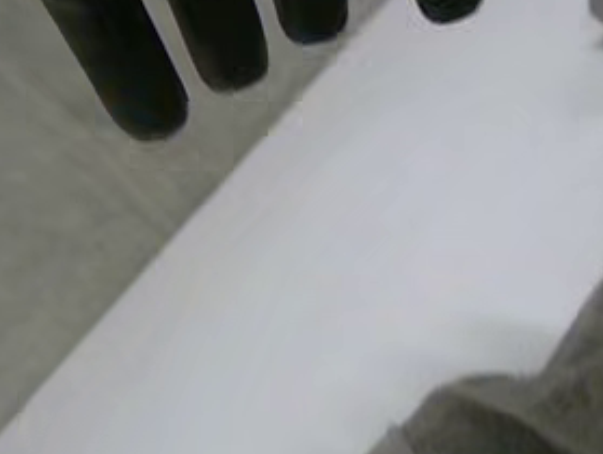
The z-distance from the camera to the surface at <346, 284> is 42.1 centimetres.
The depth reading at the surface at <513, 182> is 38.5 centimetres.
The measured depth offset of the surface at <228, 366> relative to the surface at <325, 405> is 8.8 centimetres.
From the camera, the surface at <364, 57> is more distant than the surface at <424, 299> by 31.6 centimetres.
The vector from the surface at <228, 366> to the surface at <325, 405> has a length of 10.0 centimetres.
